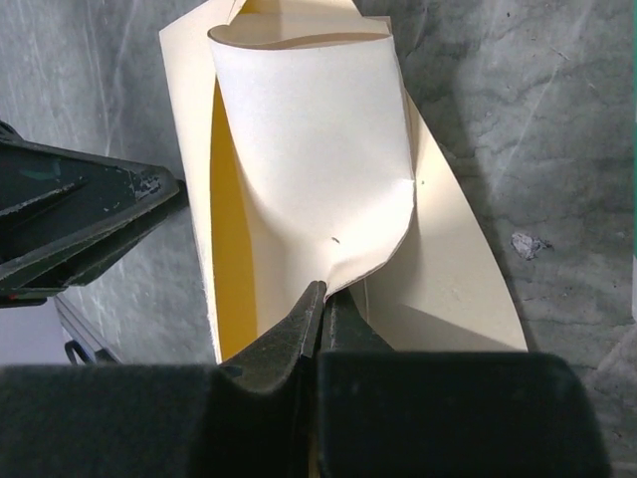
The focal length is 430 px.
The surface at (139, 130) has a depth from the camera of 24.3 cm.
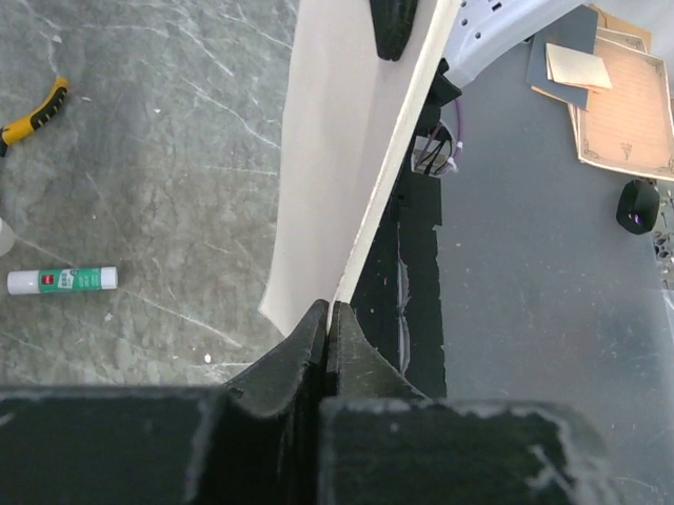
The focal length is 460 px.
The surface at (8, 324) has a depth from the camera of 38.9 cm.
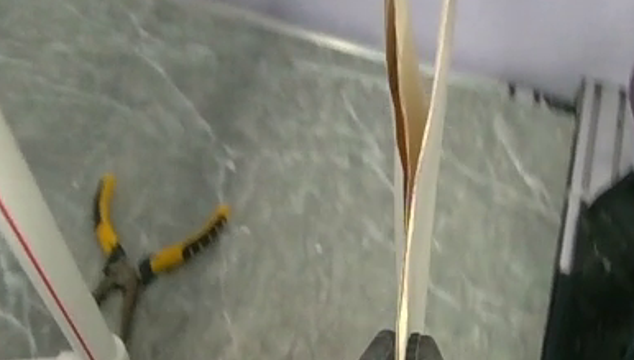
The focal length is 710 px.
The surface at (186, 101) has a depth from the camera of 74.6 cm.
